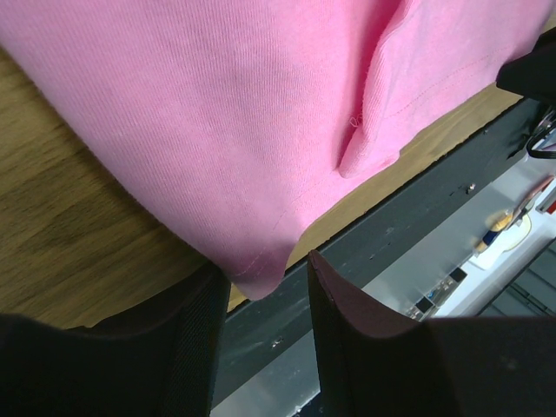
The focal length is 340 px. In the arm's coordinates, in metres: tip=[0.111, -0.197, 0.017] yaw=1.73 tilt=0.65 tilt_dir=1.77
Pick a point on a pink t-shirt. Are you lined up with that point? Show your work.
Pink t-shirt: at (238, 113)
Where the gripper would land if lowered vertically: (265, 255)
Gap right in the picture ≈ -0.003 m
Gap up in the picture ≈ 0.070 m
Picture right, in the arm's axes = (cos(yaw), sin(yaw)) = (cos(1.73), sin(1.73)) = (-0.159, 0.987)
Picture up, in the arm's axes = (-sin(yaw), cos(yaw)) = (-0.987, -0.159)
Move = gap right × picture right + gap up × picture up = -0.003 × (-0.159, 0.987) + 0.070 × (-0.987, -0.159) = (-0.069, -0.014) m
Target = tip + move = (0.111, -0.197) + (-0.069, -0.014) = (0.042, -0.211) m
Length of the move = √((-0.069)² + (-0.014)²) = 0.070 m
Lined up (within 0.02 m)? 0.070 ≥ 0.02, so no
